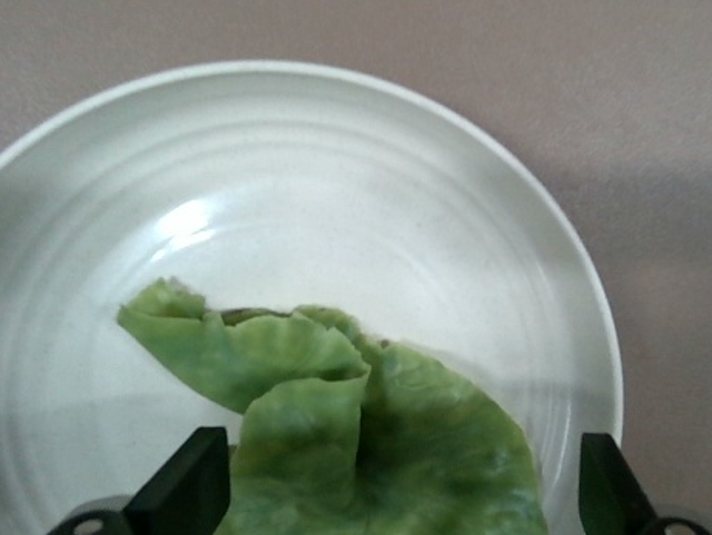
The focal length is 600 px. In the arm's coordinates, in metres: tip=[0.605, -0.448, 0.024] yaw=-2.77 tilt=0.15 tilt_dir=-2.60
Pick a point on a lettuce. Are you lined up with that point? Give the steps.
Lettuce: pixel (367, 460)
Spot straight below the gripper: (400, 438)
Offset right in the picture ~ -0.011 m
Offset up in the picture ~ -0.008 m
Picture right, in the arm's axes = (cos(yaw), sin(yaw)) = (cos(-2.77), sin(-2.77)) = (-0.932, -0.363)
Picture up, in the arm's axes = (-sin(yaw), cos(yaw)) = (0.363, -0.932)
Move = offset right * picture right + offset up * picture up = -0.011 * (-0.932, -0.363) + (-0.008) * (0.363, -0.932) = (0.007, 0.011) m
Target = tip + move = (0.605, -0.448) + (0.007, 0.011) = (0.612, -0.437) m
Length of the move = sqrt(0.007**2 + 0.011**2) = 0.013 m
Lined up (within 0.02 m)? 0.013 < 0.02, so yes
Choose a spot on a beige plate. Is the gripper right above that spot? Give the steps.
Beige plate: pixel (409, 199)
Spot straight below the gripper: (400, 438)
Offset right in the picture ~ 0.004 m
Offset up in the picture ~ 0.071 m
Picture right, in the arm's axes = (cos(yaw), sin(yaw)) = (cos(-2.77), sin(-2.77)) = (-0.932, -0.363)
Picture up, in the arm's axes = (-sin(yaw), cos(yaw)) = (0.363, -0.932)
Move = offset right * picture right + offset up * picture up = 0.004 * (-0.932, -0.363) + 0.071 * (0.363, -0.932) = (0.022, -0.068) m
Target = tip + move = (0.605, -0.448) + (0.022, -0.068) = (0.627, -0.516) m
Length of the move = sqrt(0.022**2 + (-0.068)**2) = 0.071 m
Lined up (within 0.02 m)? 0.071 >= 0.02, so no
